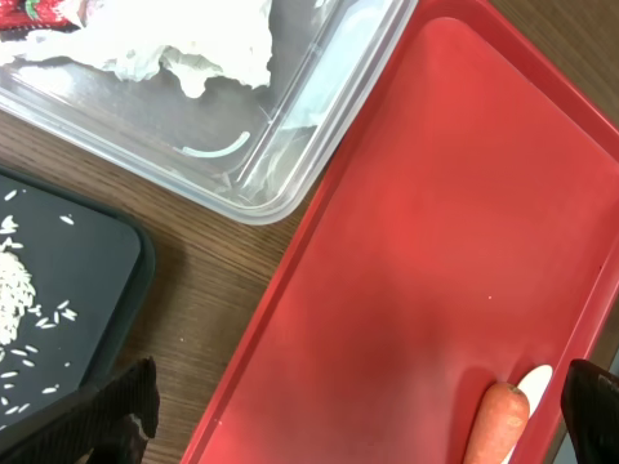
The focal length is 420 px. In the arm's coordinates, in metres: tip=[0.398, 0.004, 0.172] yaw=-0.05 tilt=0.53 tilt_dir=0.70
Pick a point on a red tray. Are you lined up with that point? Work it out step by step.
Red tray: pixel (446, 282)
Spot straight below the gripper: (246, 257)
Offset right in the image ≈ 0.150 m
Offset up in the image ≈ -0.028 m
Image right, in the arm's axes = (cos(yaw), sin(yaw)) = (cos(-0.05), sin(-0.05)) = (0.999, -0.050)
Image up, in the arm's axes = (-sin(yaw), cos(yaw)) = (0.050, 0.999)
Move = offset right × image right + offset up × image up = 0.150 × (0.999, -0.050) + (-0.028) × (0.050, 0.999) = (0.148, -0.035) m
Target = tip + move = (0.398, 0.004) + (0.148, -0.035) = (0.546, -0.031) m
Distance to move = √(0.148² + (-0.035)²) = 0.152 m
Lined up (within 0.02 m)? 0.152 ≥ 0.02, so no
